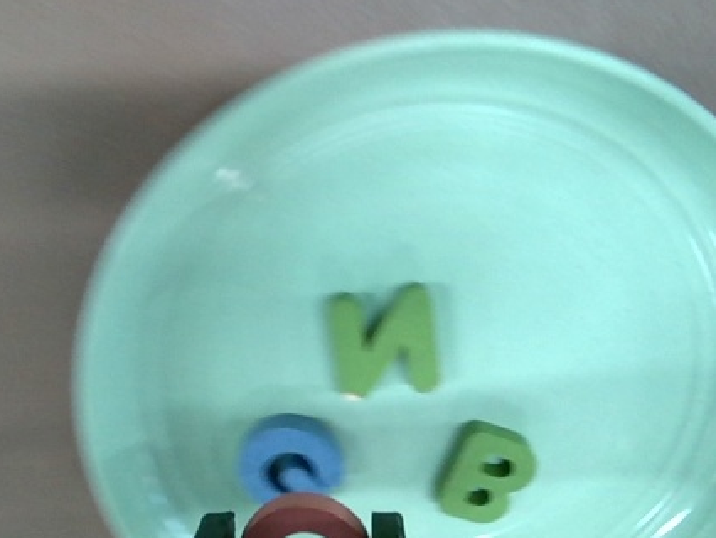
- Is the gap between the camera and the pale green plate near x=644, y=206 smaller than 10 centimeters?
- No
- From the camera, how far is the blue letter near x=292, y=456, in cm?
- 19.7 centimeters
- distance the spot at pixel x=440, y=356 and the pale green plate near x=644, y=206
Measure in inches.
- 2.7 inches
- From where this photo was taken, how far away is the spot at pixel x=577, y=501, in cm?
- 20.5 centimeters
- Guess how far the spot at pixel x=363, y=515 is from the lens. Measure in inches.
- 8.1 inches
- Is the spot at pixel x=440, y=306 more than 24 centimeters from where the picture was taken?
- No
